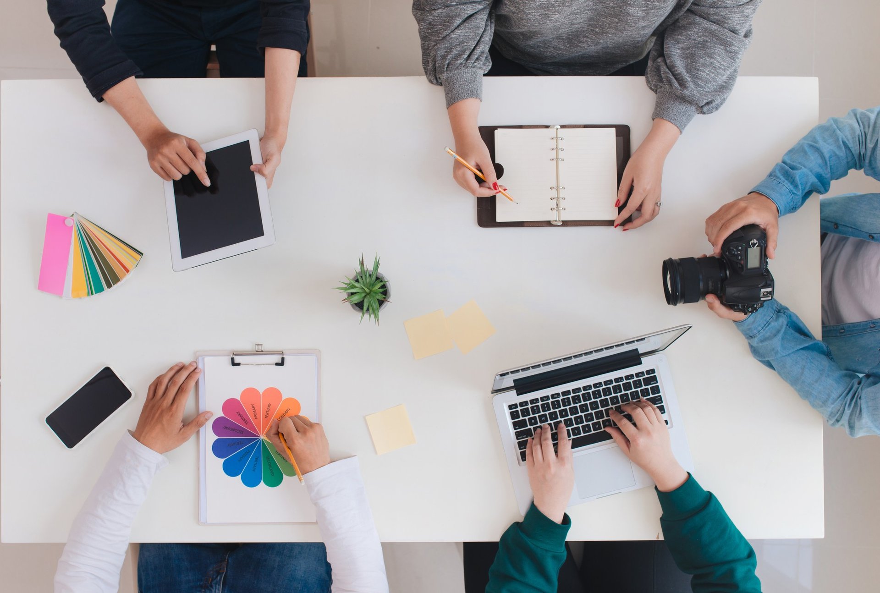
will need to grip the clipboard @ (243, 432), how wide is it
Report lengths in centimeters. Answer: ~21.6 cm.
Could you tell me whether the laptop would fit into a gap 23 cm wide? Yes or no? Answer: No.
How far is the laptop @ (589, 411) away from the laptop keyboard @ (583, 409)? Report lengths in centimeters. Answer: ~1.2 cm.
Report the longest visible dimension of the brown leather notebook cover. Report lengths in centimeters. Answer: ~28.9 cm.
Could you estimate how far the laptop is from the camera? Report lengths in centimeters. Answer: ~107.9 cm.
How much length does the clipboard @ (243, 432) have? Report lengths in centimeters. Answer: ~32.0 cm.
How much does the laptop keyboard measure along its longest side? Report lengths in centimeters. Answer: ~26.9 cm.
